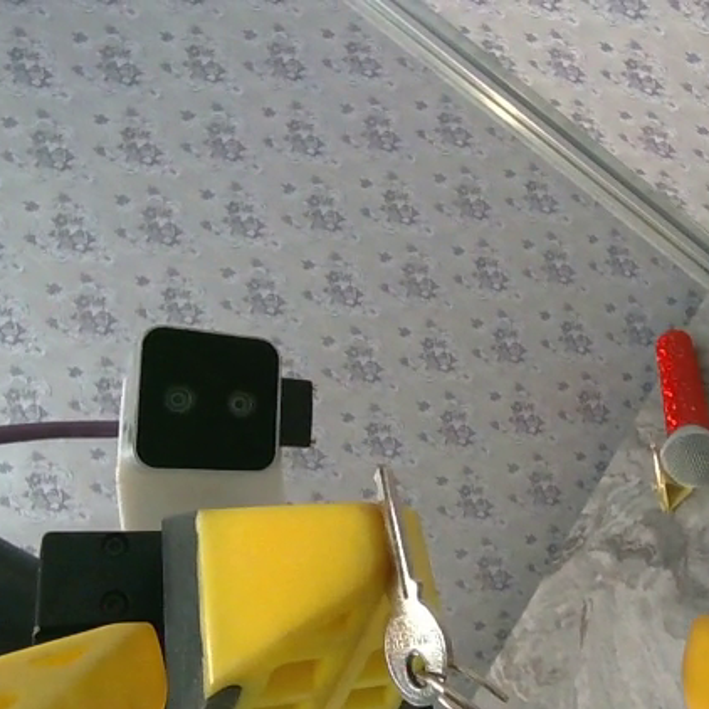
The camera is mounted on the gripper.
Please report the left/right offset of the thin key at pixel (417, 642) from the gripper. Measure in cm.
Answer:
Left 0.1 centimetres
how far do the fingers have to go forward to get to the thin key at pixel (417, 642)
Measure in cm.
Answer:
1.2 centimetres
